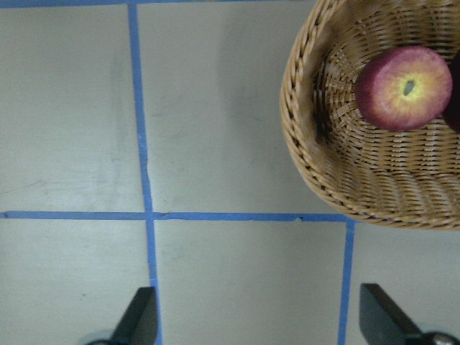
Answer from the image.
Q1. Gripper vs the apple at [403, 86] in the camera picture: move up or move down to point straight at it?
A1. up

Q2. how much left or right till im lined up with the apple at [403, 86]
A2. right 12.9 centimeters

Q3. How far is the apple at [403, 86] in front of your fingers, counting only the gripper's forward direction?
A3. roughly 12.7 centimeters

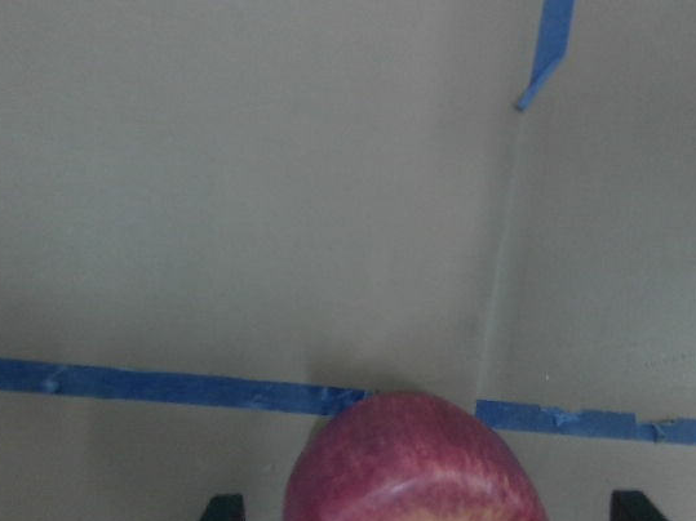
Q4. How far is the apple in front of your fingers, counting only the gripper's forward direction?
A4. roughly 0.8 centimeters

